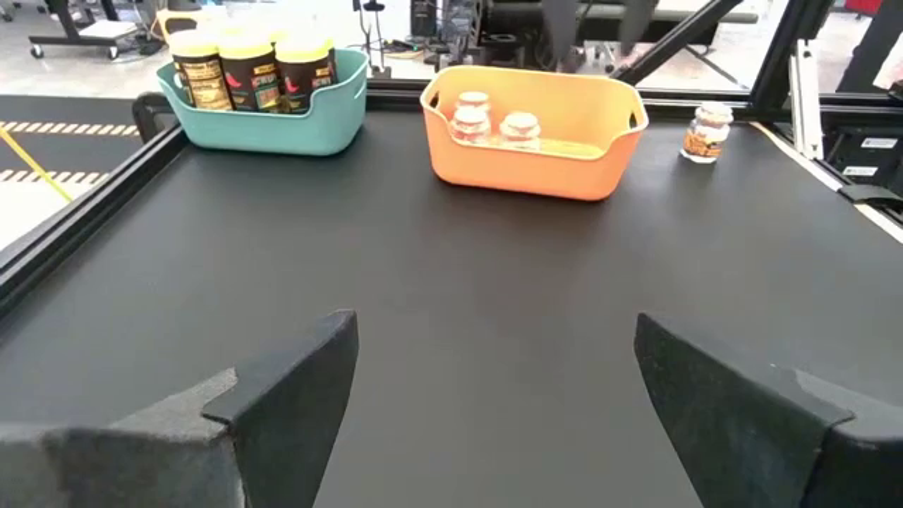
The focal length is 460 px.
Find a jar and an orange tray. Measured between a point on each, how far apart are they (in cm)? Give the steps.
Jar: pixel (710, 126), depth ≈ 49.7 cm
Orange tray: pixel (587, 107), depth ≈ 50.8 cm
Offset in the image plane ≈ 13.4 cm
Depth offset = 50.8 − 49.7 = 1.1 cm
Distance = √(offset in the image plane² + depth offset²) = √(13.4² + 1.1²) = 13.4 cm
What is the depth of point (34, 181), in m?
2.017
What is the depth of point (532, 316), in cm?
32.5
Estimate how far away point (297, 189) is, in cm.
44.6
